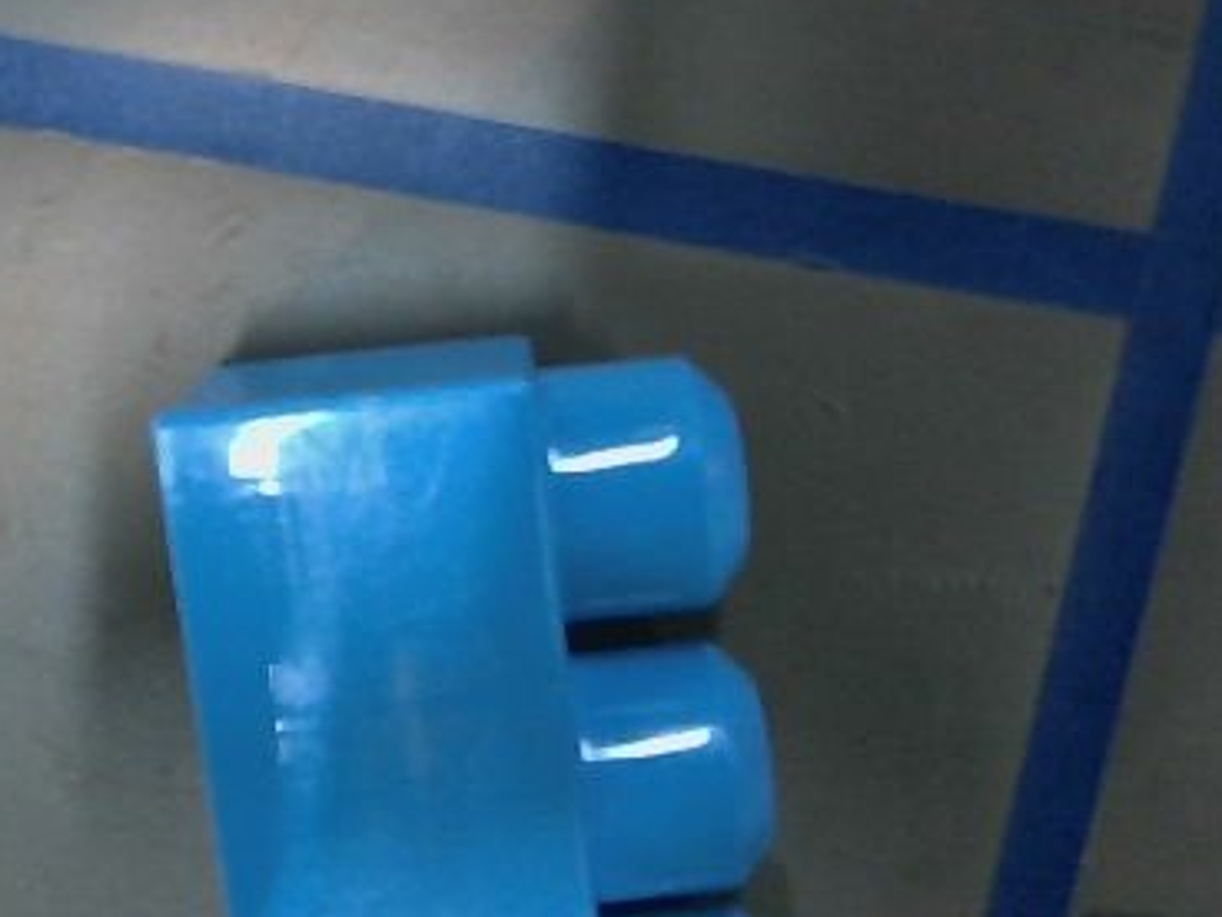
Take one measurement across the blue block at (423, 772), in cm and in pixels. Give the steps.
Actual span ≈ 5.7 cm
Edge pixels: (212, 794), (764, 738)
Span in the image = √((764 - 212)² + (794 - 738)²) = 555 px
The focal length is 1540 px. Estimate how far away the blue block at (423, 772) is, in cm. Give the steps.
Depth = focal length × actual span / span in the image = 1540 × 5.7 / 555 = 15.8 cm
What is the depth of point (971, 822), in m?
0.19
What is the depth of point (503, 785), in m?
0.15
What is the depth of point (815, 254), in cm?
17.4
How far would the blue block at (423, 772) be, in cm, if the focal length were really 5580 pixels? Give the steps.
Depth = focal length × actual span / span in the image = 5580 × 5.7 / 555 = 57.3 cm
